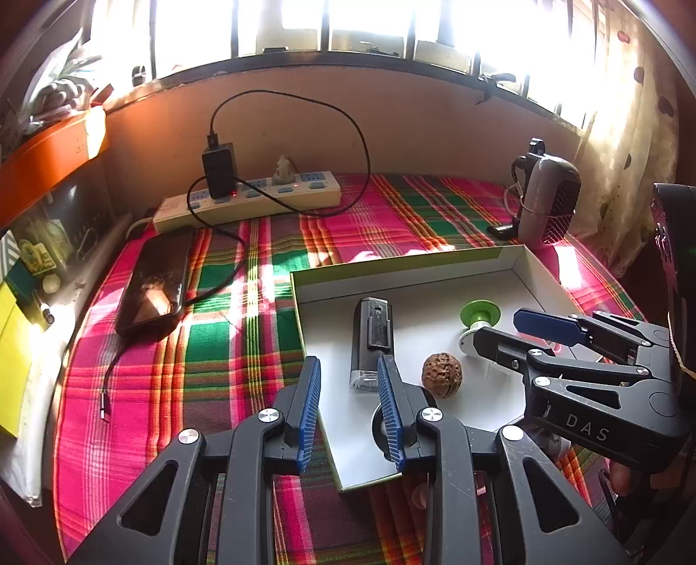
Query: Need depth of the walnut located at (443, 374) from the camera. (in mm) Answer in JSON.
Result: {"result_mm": 151}
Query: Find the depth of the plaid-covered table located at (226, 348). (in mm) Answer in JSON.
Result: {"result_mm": 183}
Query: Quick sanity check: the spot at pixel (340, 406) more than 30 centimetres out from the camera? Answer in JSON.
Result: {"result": false}
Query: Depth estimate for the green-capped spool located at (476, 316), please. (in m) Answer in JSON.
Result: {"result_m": 0.185}
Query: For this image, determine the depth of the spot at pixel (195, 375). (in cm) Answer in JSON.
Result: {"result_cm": 16.4}
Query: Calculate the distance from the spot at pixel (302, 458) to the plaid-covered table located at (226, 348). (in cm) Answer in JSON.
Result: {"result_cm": 14.1}
